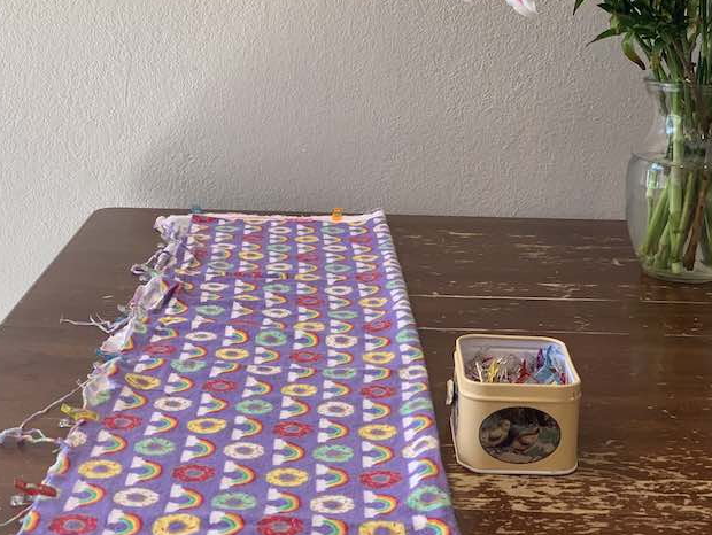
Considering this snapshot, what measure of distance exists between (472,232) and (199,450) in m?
0.76

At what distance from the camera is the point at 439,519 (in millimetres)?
785

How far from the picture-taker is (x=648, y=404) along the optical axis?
3.30 ft

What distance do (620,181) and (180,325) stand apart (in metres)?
0.80

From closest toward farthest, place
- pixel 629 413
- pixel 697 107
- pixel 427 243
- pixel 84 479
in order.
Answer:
pixel 84 479, pixel 629 413, pixel 697 107, pixel 427 243

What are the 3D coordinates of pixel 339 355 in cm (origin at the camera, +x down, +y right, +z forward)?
(9, -2, 109)

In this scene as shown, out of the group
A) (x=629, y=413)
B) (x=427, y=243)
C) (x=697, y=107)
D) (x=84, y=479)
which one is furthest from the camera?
(x=427, y=243)

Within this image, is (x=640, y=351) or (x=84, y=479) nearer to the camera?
(x=84, y=479)

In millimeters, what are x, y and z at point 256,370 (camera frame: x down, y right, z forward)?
(97, -94, 1046)

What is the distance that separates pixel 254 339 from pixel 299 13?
652 mm

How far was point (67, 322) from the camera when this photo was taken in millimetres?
1155

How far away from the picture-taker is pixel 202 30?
1.60 m

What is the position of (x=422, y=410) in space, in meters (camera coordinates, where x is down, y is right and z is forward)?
(0.12, 0.06, 0.96)

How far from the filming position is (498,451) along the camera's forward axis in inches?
34.4

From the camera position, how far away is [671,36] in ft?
3.91

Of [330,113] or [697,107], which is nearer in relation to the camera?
[697,107]

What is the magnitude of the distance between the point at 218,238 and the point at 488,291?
1.21 feet

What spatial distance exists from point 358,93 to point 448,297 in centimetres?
46

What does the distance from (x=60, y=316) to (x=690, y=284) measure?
29.0 inches

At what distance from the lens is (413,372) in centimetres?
104

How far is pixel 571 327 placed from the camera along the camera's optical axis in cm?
119

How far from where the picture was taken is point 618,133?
165 centimetres
